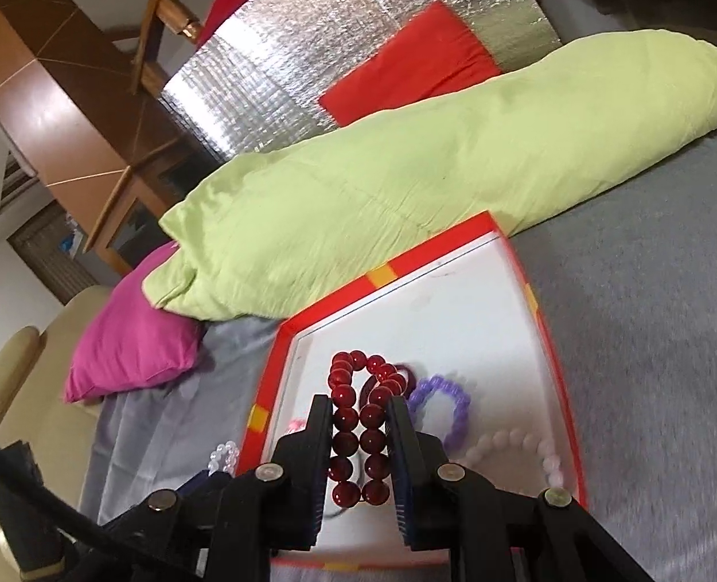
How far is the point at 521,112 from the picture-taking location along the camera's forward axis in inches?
10.66

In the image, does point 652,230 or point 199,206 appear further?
point 199,206

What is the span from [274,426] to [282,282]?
171 millimetres

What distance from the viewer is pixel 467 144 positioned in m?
0.30

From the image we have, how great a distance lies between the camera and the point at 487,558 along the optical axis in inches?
1.83

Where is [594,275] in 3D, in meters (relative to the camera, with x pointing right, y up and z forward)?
(0.170, 0.014, 0.214)

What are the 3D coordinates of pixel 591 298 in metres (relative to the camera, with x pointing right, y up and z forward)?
(0.159, -0.003, 0.203)

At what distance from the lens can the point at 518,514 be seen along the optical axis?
0.06m

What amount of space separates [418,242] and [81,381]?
0.72 m

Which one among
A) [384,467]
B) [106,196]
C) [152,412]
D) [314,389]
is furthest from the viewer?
[106,196]

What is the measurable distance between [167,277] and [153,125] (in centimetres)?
71.0

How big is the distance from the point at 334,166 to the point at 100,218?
94.0 centimetres

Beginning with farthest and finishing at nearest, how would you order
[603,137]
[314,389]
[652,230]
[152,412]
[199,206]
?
[152,412] → [199,206] → [314,389] → [603,137] → [652,230]

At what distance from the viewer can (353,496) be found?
103mm

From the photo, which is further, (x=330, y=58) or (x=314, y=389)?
(x=330, y=58)

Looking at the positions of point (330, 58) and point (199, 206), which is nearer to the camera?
point (199, 206)

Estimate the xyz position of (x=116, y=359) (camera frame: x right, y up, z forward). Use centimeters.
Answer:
(-46.8, -12.6, 55.4)

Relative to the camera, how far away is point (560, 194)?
26.7cm

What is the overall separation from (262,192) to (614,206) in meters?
0.38

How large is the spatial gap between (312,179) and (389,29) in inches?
24.66

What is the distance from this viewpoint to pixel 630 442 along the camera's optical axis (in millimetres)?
126

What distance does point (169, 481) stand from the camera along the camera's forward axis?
0.39 meters

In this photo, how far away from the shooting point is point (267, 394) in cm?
34.5
